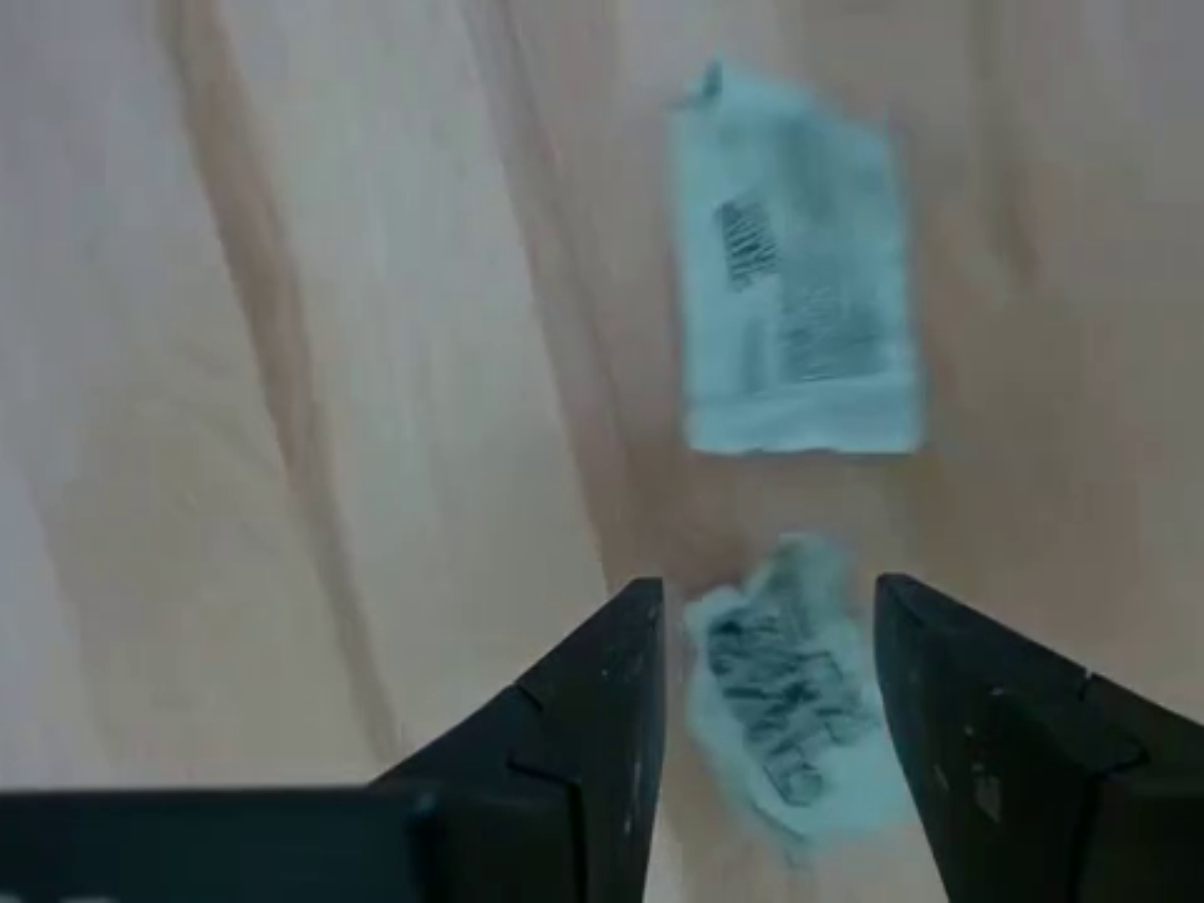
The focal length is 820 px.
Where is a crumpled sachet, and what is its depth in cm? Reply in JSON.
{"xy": [788, 716], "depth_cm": 12.5}
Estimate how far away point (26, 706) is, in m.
0.143
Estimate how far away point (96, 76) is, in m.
0.127
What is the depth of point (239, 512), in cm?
13.5
